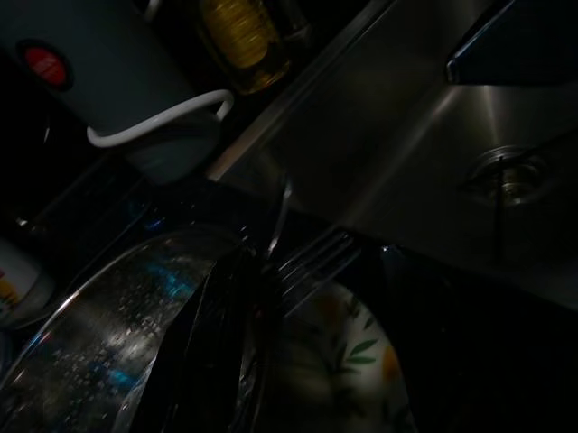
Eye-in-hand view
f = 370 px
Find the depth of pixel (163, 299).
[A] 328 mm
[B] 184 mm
B
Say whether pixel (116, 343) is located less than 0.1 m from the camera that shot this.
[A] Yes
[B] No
B
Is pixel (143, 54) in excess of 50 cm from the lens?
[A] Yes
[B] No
B
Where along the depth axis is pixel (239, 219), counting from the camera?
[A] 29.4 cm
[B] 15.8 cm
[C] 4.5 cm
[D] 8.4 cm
A
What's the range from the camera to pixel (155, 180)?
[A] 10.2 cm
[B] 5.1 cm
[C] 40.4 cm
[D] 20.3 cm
C
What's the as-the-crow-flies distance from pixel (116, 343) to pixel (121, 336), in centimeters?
0.3 cm
